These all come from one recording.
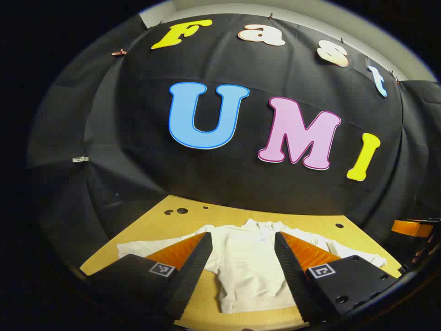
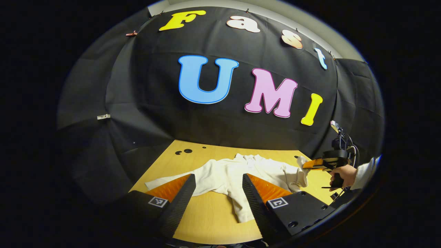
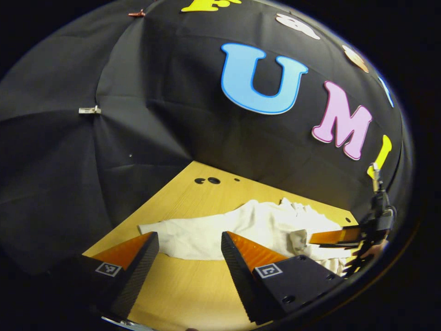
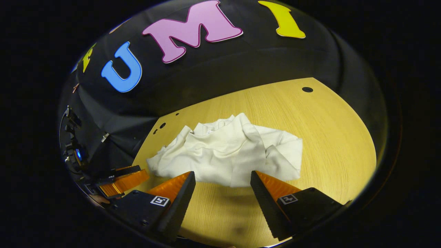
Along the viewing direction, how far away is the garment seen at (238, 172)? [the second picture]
20.3 inches.
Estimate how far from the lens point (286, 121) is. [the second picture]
27.1 inches.
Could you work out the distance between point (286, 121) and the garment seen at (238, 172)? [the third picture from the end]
20.7 inches.
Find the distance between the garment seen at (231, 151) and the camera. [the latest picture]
12.5 inches.
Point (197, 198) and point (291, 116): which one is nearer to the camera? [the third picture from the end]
Point (197, 198).
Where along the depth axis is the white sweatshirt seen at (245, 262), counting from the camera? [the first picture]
14.1 inches.
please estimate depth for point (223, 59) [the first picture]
19.0 inches.
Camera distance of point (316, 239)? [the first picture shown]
15.7 inches.
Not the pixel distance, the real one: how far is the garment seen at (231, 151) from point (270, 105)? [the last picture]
10.7 inches.
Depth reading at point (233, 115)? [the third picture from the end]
26.5 inches.
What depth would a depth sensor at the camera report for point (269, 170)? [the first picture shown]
24.7 inches.
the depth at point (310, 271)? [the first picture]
2.1 inches.
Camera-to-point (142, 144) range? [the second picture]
24.3 inches.
